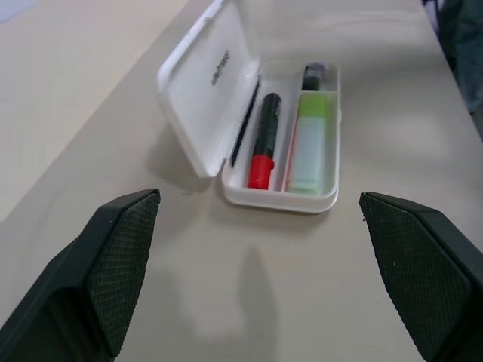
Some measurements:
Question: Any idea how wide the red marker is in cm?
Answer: 1.5

